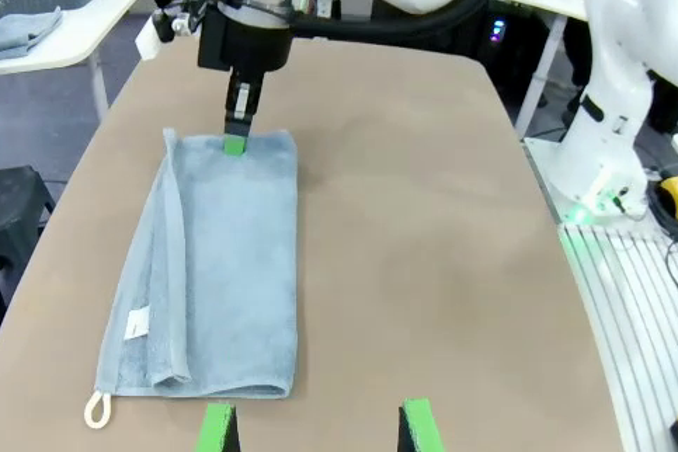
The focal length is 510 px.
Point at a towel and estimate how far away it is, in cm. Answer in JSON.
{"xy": [202, 324], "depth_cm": 45.3}
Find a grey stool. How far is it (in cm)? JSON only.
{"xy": [9, 198], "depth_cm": 120.7}
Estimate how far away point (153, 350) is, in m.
0.431
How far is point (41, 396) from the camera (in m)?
0.395
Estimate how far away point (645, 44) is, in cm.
55.6
